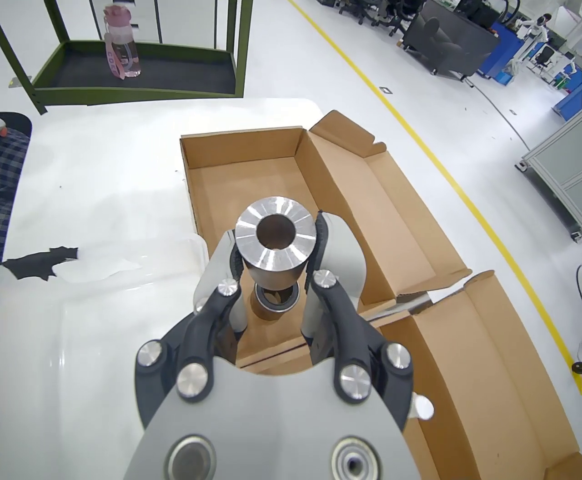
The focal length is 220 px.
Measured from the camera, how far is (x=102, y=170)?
353 mm

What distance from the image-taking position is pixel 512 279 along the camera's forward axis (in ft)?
4.075

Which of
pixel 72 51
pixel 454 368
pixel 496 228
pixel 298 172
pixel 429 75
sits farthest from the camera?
pixel 429 75

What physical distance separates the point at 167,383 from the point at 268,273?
2.15 inches

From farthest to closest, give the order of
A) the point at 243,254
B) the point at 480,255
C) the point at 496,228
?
the point at 496,228 → the point at 480,255 → the point at 243,254

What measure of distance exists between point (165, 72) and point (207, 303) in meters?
1.055

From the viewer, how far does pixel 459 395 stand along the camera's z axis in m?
0.225

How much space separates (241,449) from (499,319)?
0.494 m

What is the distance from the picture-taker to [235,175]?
389mm

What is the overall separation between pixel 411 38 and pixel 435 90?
100.6 centimetres

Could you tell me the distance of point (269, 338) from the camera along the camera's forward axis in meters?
0.276

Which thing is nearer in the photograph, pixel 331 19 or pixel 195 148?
pixel 195 148

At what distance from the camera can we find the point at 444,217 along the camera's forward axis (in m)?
1.350

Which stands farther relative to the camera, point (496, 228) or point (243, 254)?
point (496, 228)

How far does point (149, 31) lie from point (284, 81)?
101.6 centimetres

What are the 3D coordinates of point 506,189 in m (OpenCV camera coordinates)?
(1.928, -0.354, 1.701)

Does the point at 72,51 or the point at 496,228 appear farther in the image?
the point at 496,228

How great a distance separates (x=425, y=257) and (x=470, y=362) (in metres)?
0.187

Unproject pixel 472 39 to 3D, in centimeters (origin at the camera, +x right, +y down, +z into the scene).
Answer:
(226.1, -225.7, 224.0)

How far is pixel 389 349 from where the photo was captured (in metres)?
0.069

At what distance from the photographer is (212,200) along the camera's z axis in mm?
358

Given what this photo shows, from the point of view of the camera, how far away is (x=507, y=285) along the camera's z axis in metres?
1.207

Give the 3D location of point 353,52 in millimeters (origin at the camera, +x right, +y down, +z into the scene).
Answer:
(810, -1995, 2316)
